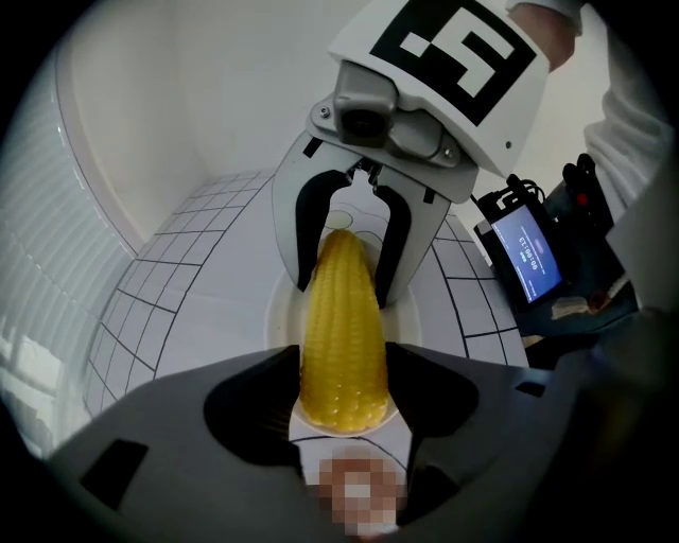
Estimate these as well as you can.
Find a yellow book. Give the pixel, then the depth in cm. No yellow book in this image.
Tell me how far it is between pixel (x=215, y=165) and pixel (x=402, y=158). ~51.5 centimeters.
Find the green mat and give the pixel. Not in the image.
